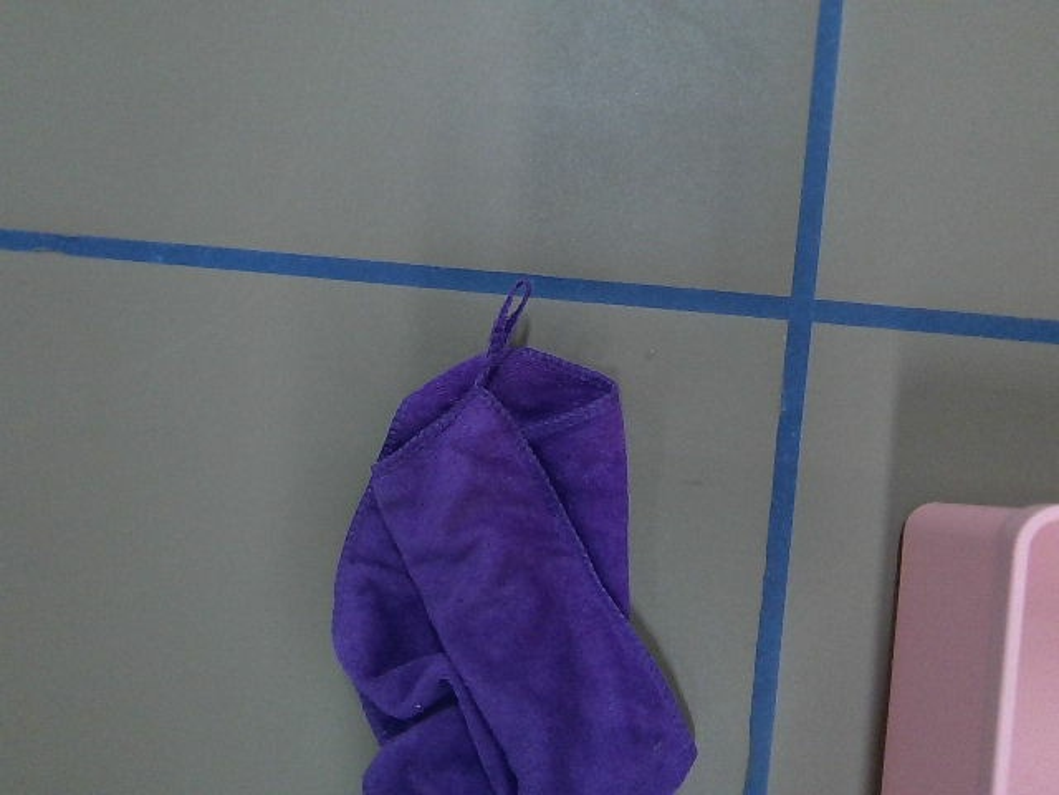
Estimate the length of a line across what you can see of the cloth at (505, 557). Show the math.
Physical size ≈ 12.8 cm
Opposite edges: (335, 594), (626, 531)
Size in the image = sqrt((626 - 335)^2 + (594 - 531)^2) = 298 px
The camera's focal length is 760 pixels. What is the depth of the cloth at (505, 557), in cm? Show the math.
Depth = focal length * physical size / size in the image = 760 * 12.8 / 298 = 32.6 cm
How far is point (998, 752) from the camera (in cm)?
22.2
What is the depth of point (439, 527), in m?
0.32
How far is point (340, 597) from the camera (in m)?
0.33
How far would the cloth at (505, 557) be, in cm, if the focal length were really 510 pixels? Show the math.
Depth = focal length * physical size / size in the image = 510 * 12.8 / 298 = 21.9 cm
